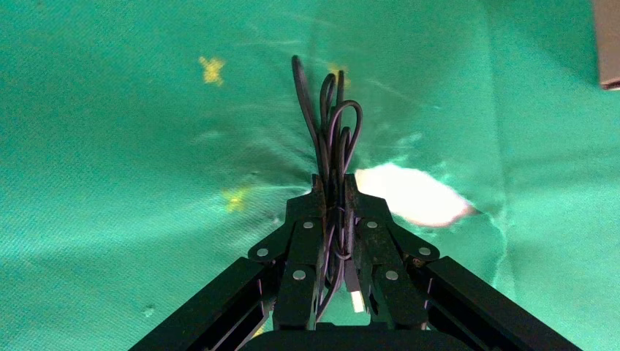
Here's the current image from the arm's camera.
Estimate how far from the lens the spot at [336, 148] is.
(A) 159 mm (B) 262 mm
(A) 159 mm
So how far is the spot at [79, 108] from the spot at [144, 168]?
(A) 42 mm (B) 15 mm (C) 26 mm
(A) 42 mm
quick check: the spot at [79, 108] or the spot at [417, 97] closer to cam?
(A) the spot at [79, 108] (B) the spot at [417, 97]
(A) the spot at [79, 108]
depth from camera for the spot at [61, 326]
(A) 29 mm (B) 90 mm (C) 159 mm (D) 51 mm
(C) 159 mm
What's the range from the camera to the spot at [92, 283]?
(A) 161 mm (B) 75 mm
(A) 161 mm
What depth would a depth sensor at the camera report for the spot at [33, 323]?
(A) 157 mm (B) 249 mm
(A) 157 mm
